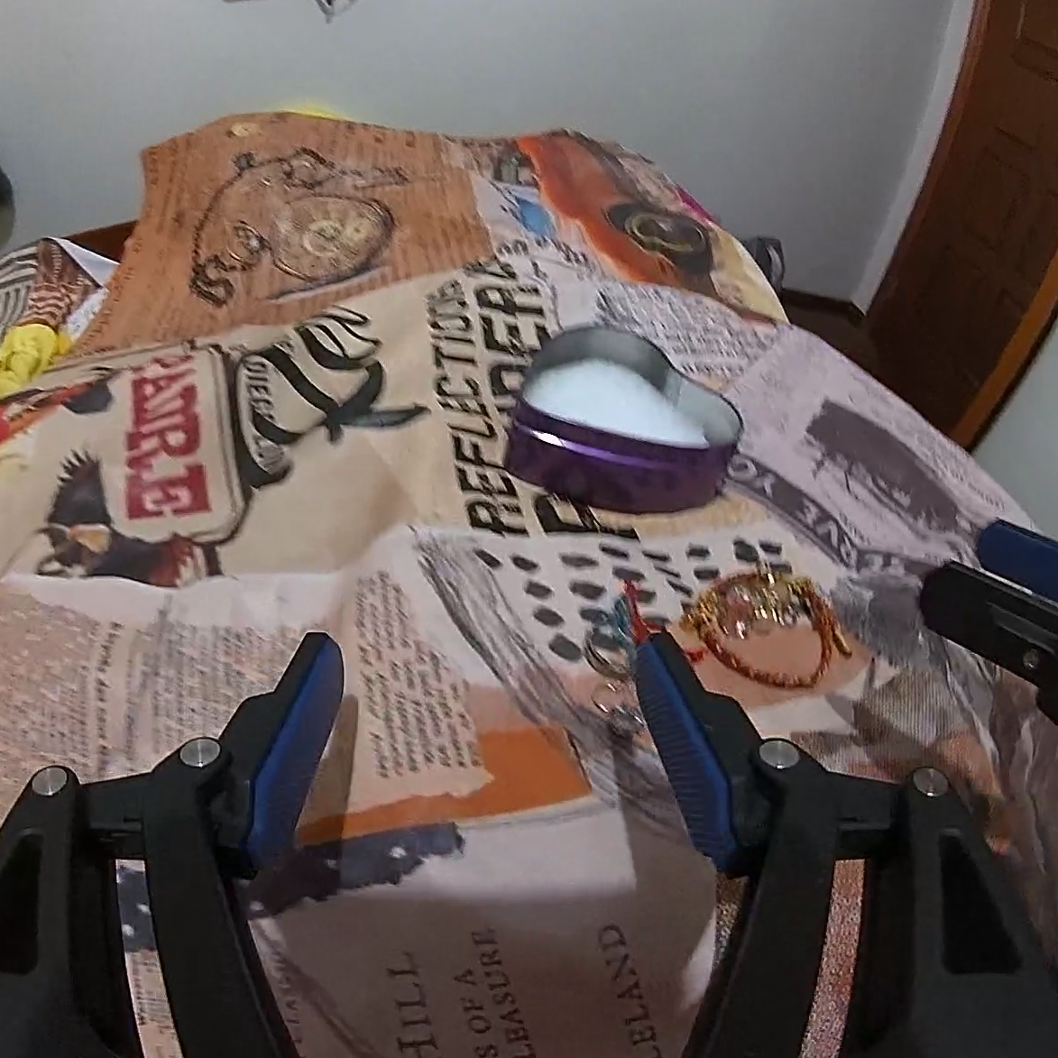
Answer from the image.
Question: Tell me the width of the open purple heart-shaped tin in the real world.
[A] 2.0 in [B] 3.6 in
Answer: [B]

Question: what is distance of the printed newspaper-pattern bedspread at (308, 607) to the camera
[A] 3.5 in [B] 6.8 in [C] 13.4 in
Answer: [B]

Question: Camera distance of the open purple heart-shaped tin?
[A] 25.4 in [B] 7.7 in [C] 14.0 in [D] 46.0 in
Answer: [B]

